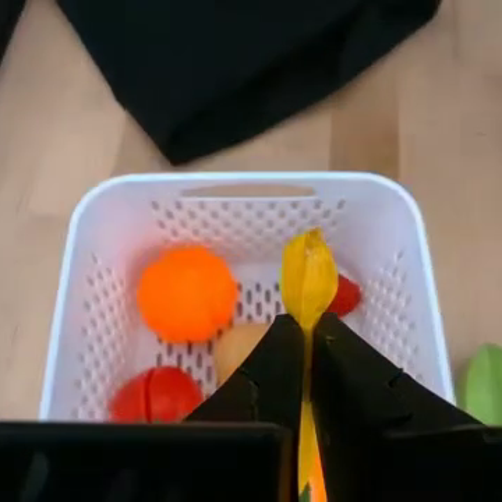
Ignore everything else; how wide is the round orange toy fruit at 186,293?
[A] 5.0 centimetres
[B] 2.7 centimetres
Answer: A
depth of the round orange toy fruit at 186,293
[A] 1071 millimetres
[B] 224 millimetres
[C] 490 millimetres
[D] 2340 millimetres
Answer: B
